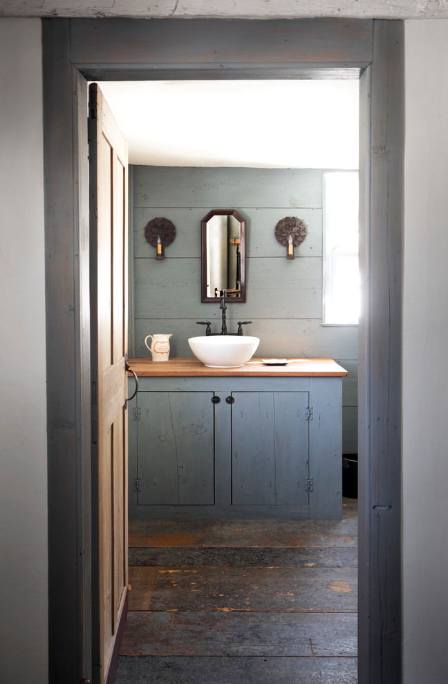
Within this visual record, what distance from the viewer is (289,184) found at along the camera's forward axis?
362 centimetres

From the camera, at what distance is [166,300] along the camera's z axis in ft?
12.0

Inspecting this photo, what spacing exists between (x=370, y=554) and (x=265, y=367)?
5.79 feet

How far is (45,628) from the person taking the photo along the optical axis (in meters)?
1.50

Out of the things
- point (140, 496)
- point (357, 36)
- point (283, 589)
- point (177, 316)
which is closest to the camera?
point (357, 36)

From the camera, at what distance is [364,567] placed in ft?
5.02

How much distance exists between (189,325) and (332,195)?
1468mm

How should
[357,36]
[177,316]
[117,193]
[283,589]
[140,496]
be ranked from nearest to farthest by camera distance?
[357,36] < [117,193] < [283,589] < [140,496] < [177,316]

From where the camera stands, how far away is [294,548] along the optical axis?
9.00ft

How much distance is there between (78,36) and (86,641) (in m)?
1.86

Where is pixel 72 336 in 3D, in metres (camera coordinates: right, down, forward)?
(-0.46, -0.02, 1.48)

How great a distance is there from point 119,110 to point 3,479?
203 centimetres

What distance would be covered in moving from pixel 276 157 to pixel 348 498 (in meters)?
2.47

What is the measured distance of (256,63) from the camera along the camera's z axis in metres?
1.47

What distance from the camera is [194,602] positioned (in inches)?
88.1

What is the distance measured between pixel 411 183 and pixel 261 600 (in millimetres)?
1895

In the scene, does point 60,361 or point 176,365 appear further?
point 176,365

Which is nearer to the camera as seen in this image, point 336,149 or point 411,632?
point 411,632

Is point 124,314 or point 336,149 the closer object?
point 124,314

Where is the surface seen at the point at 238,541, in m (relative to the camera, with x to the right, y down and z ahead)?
(0.09, 1.16, 2.83)

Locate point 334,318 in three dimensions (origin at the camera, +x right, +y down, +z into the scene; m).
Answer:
(0.85, -0.18, 3.74)

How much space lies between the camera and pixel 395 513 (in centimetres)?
151

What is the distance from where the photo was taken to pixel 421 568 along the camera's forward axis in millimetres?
1505
